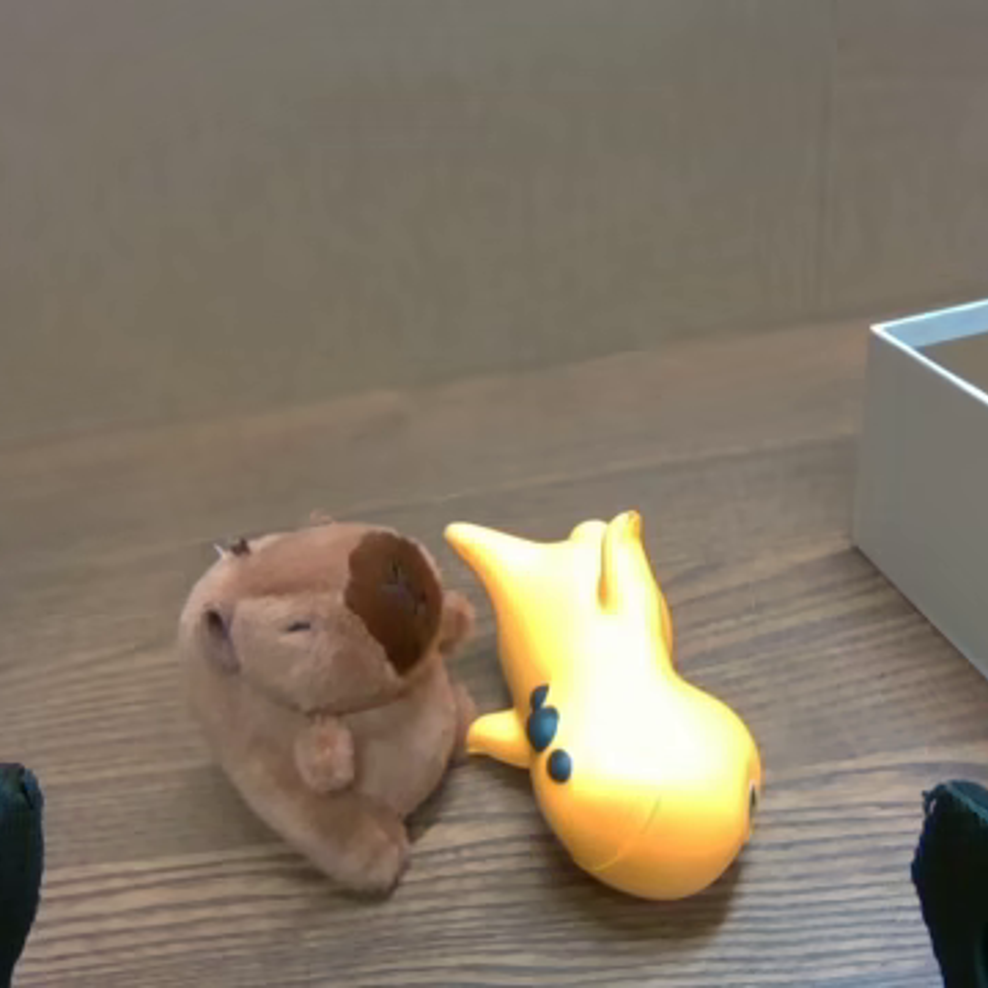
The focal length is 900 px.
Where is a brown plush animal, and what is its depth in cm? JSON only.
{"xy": [325, 621], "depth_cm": 24.6}
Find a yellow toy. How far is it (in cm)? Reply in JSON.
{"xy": [629, 742], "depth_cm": 23.8}
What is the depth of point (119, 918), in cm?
28.3
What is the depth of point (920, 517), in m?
0.332
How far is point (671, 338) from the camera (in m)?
0.607
